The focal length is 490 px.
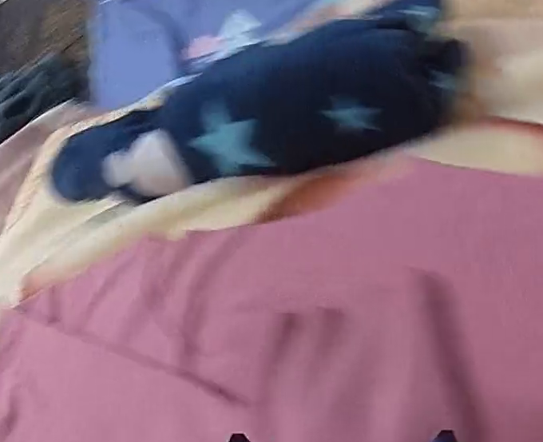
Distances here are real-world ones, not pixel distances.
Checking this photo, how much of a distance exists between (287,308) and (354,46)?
0.16 meters

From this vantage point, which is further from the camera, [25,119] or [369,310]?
[25,119]

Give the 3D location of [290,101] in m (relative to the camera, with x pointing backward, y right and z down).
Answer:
(-0.296, 0.010, -0.074)

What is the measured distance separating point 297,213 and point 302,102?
67 mm

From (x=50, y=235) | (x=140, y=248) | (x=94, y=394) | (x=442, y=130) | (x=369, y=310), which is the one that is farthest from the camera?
(x=50, y=235)

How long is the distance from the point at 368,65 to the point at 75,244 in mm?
253

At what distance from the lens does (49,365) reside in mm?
290

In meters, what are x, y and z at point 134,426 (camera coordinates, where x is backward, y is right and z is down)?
(-0.223, -0.071, 0.098)

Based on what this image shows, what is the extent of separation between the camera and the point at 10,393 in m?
0.29

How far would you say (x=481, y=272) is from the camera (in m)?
0.19

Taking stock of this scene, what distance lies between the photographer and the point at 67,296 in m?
0.34

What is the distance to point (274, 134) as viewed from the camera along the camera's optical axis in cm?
31.1

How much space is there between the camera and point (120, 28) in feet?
3.14

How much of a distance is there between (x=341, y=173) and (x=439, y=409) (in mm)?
176

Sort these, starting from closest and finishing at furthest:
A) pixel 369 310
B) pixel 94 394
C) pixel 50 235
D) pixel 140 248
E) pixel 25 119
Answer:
1. pixel 369 310
2. pixel 94 394
3. pixel 140 248
4. pixel 50 235
5. pixel 25 119

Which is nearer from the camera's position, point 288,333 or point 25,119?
point 288,333

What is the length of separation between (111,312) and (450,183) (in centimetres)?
21.4

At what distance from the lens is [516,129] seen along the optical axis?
0.28m

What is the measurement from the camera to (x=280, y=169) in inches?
12.84

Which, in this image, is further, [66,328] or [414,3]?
[414,3]

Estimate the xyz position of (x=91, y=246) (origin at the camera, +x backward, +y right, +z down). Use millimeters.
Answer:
(-357, -137, 15)

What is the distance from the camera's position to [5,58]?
1.15 metres

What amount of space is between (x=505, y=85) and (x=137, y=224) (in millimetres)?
298
